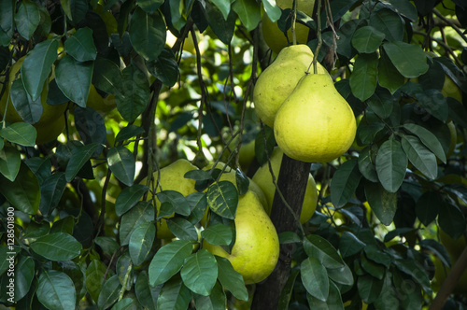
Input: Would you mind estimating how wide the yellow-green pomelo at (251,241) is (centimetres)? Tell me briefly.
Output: For the yellow-green pomelo at (251,241), the width is 14.2 cm.
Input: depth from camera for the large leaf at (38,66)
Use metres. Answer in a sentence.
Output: Relative to the camera, the large leaf at (38,66) sits at a depth of 1.392 m.
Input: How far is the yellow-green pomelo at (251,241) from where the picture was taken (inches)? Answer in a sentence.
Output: Measured from the camera, the yellow-green pomelo at (251,241) is 60.5 in away.
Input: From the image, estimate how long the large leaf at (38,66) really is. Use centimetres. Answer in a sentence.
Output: In the real world, the longest dimension of the large leaf at (38,66) is about 9.6 cm.
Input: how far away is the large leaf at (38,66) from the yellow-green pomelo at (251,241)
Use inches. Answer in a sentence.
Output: From the yellow-green pomelo at (251,241) to the large leaf at (38,66) it is 19.6 in.
